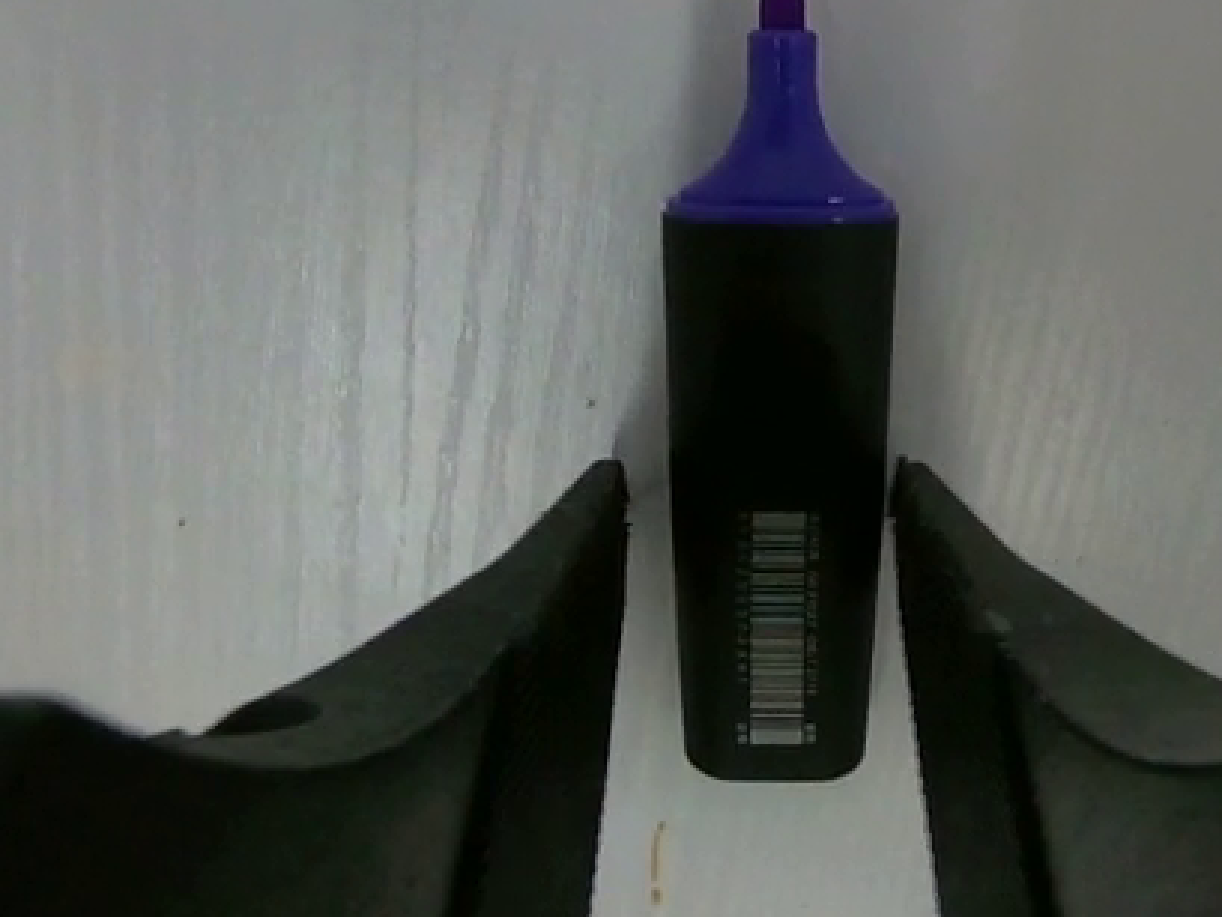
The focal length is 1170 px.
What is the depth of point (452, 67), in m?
0.142
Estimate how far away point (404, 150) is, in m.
0.144
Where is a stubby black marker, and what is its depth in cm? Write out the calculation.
Position in the image: (781, 243)
Edges: (670, 377), (888, 377)
Size in the image = 888 - 670 = 218 px
Real size: about 2.6 cm
Distance from the camera = focal length * real size / size in the image = 1170 * 2.6 / 218 = 14.0 cm
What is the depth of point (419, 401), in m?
0.150
